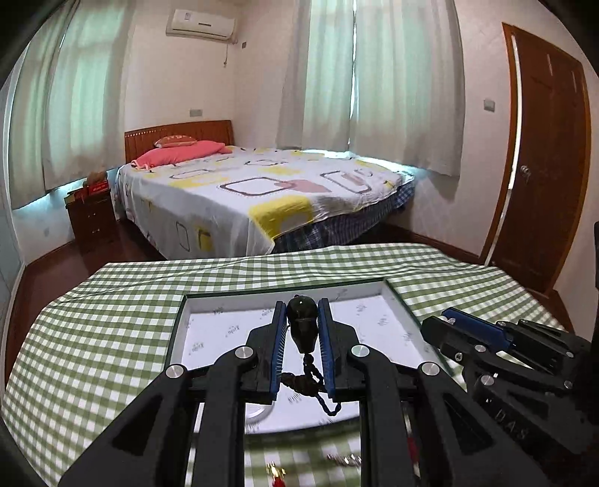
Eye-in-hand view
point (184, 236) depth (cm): 78
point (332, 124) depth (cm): 166
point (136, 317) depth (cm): 30
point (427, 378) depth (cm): 6
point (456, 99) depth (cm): 102
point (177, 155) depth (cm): 165
